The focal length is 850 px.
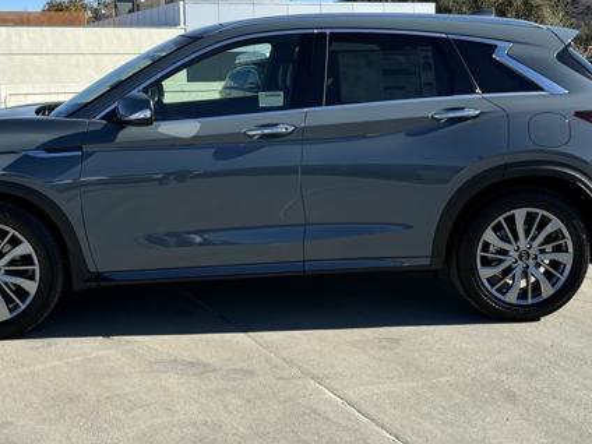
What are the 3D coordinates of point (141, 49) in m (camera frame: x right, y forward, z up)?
(-6.33, 34.61, 7.09)

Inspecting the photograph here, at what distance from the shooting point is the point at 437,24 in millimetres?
5159

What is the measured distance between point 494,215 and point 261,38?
1713 mm

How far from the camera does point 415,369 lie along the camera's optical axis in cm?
443

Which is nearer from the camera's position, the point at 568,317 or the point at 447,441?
the point at 447,441

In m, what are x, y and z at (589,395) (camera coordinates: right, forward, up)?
(1.38, 4.13, -0.82)

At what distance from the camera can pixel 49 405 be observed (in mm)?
3891

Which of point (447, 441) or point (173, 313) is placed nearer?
point (447, 441)

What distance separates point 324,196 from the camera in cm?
488

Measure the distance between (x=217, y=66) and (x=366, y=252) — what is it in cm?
138

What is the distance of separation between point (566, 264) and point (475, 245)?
0.58m

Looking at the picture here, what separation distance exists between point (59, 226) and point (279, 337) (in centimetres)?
139

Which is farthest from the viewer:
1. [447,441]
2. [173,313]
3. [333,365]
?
[173,313]

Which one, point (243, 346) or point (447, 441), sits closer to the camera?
point (447, 441)

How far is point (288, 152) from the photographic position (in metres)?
4.79

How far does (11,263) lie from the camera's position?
4.70 metres

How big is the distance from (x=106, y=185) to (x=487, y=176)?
2.18m

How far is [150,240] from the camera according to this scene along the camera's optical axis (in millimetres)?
4757

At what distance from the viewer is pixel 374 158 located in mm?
4894

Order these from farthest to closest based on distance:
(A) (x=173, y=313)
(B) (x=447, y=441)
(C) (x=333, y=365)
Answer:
(A) (x=173, y=313) > (C) (x=333, y=365) > (B) (x=447, y=441)

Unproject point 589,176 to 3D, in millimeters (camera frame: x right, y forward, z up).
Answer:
(1723, 5121, 268)

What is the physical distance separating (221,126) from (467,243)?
1612 millimetres

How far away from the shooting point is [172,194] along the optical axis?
185 inches
